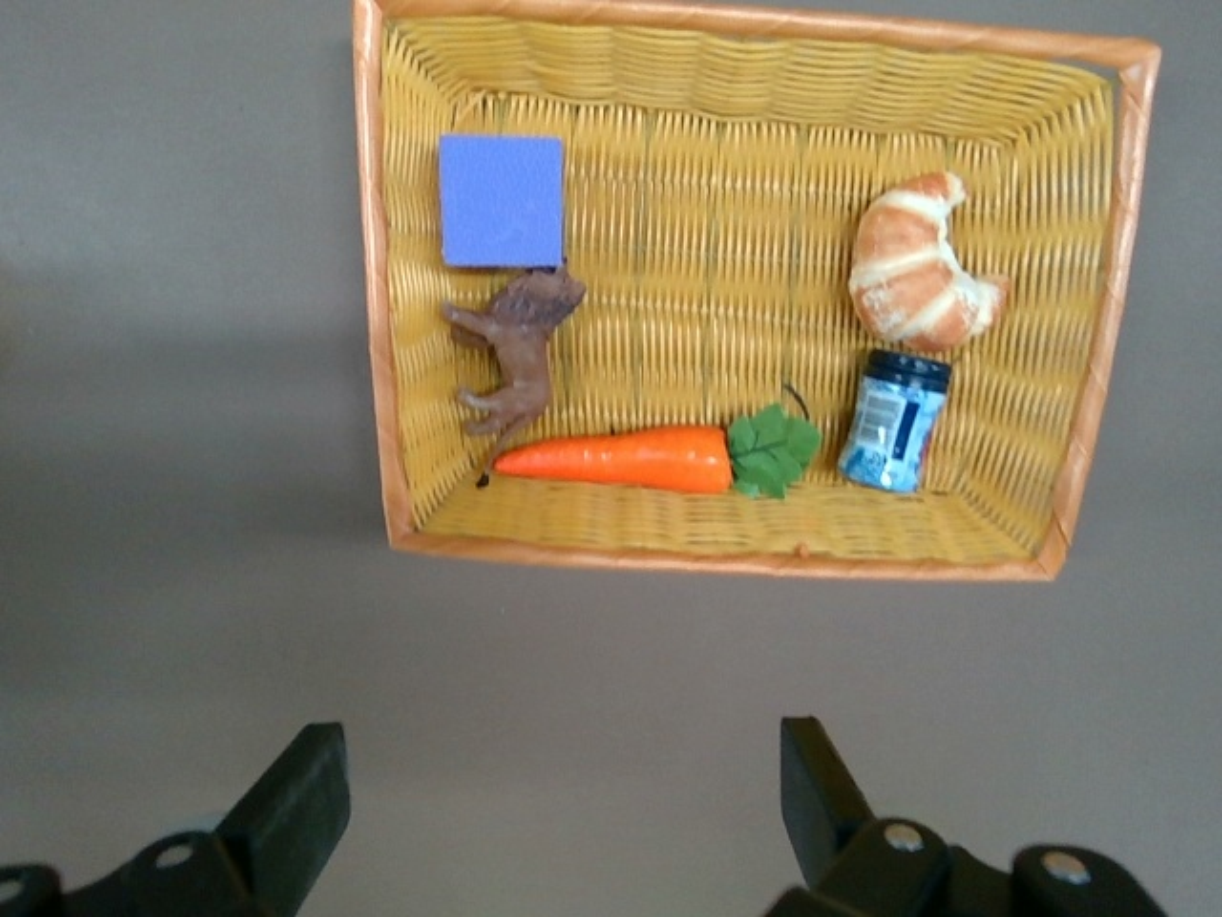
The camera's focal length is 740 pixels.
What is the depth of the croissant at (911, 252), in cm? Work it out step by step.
Real size ≈ 9.2 cm
Opposite edges: (884, 194), (956, 344)
Size in pixels = √((956 - 884)² + (344 - 194)²) = 166 px
Depth = focal length · real size / size in pixels = 740 · 9.2 / 166 = 41.0 cm
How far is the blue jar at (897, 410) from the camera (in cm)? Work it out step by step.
Real size ≈ 7.8 cm
Opposite edges: (876, 488), (912, 355)
Size in pixels = √((912 - 876)² + (488 - 355)²) = 138 px
Depth = focal length · real size / size in pixels = 740 · 7.8 / 138 = 41.8 cm
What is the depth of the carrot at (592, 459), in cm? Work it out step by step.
Real size ≈ 13.9 cm
Opposite edges: (497, 459), (730, 459)
Size in pixels = 730 - 497 = 233 px
Depth = focal length · real size / size in pixels = 740 · 13.9 / 233 = 44.1 cm
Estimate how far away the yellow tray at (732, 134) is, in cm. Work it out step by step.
Real size ≈ 39.6 cm
Opposite edges: (367, 272), (1122, 306)
Size in pixels = √((1122 - 367)² + (306 - 272)²) = 756 px
Depth = focal length · real size / size in pixels = 740 · 39.6 / 756 = 38.8 cm
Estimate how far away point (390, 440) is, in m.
0.39
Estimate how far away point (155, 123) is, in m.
0.41
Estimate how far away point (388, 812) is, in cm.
52.8
